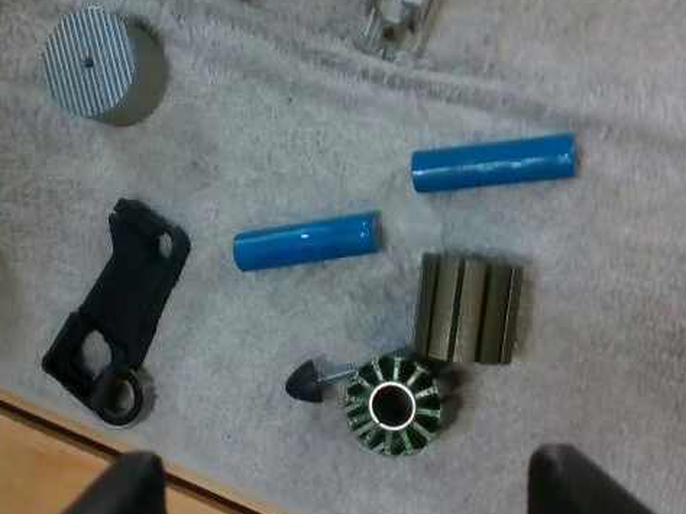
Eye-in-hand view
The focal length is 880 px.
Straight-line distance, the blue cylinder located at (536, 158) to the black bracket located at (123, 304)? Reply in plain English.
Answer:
Between the blue cylinder located at (536, 158) and the black bracket located at (123, 304), the distance is 19.7 centimeters.
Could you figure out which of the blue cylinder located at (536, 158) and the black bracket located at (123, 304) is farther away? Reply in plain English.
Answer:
Of the blue cylinder located at (536, 158) and the black bracket located at (123, 304), the one sitting further away is the black bracket.
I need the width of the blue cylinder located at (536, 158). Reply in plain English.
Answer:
From the image, the width of the blue cylinder located at (536, 158) is estimated at 1.6 centimeters.
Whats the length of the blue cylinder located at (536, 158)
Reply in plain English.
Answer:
Taking its longest dimension, the blue cylinder located at (536, 158) measures about 6.4 centimeters.
